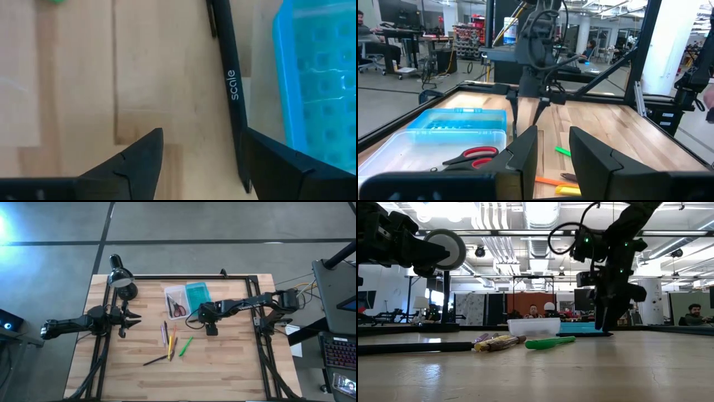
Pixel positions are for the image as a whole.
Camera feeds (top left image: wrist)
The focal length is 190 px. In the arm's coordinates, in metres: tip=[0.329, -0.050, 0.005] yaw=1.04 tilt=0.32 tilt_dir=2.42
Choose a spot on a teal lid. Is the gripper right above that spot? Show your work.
Teal lid: pixel (330, 83)
Where the gripper would land: (203, 135)
Offset right in the image: about 0.087 m
Offset up in the image: about 0.034 m
Image right, in the arm's axes = (cos(yaw), sin(yaw)) = (cos(1.04), sin(1.04)) = (0.506, 0.862)
Image up, in the arm's axes = (-sin(yaw), cos(yaw)) = (-0.862, 0.506)
Move = offset right * image right + offset up * image up = 0.087 * (0.506, 0.862) + 0.034 * (-0.862, 0.506) = (0.015, 0.092) m
Target = tip + move = (0.329, -0.050) + (0.015, 0.092) = (0.344, 0.042) m
Length of the move = sqrt(0.015^2 + 0.092^2) = 0.093 m
Lined up (within 0.02 m)? 0.093 >= 0.02, so no
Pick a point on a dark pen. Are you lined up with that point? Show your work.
Dark pen: pixel (231, 88)
Where the gripper would land: (203, 135)
Offset right in the image: about 0.017 m
Offset up in the image: about 0.028 m
Image right, in the arm's axes = (cos(yaw), sin(yaw)) = (cos(1.04), sin(1.04)) = (0.506, 0.862)
Image up, in the arm's axes = (-sin(yaw), cos(yaw)) = (-0.862, 0.506)
Move = offset right * image right + offset up * image up = 0.017 * (0.506, 0.862) + 0.028 * (-0.862, 0.506) = (-0.016, 0.029) m
Target = tip + move = (0.329, -0.050) + (-0.016, 0.029) = (0.313, -0.021) m
Length of the move = sqrt((-0.016)^2 + 0.029^2) = 0.033 m
Lined up (within 0.02 m)? 0.033 >= 0.02, so no
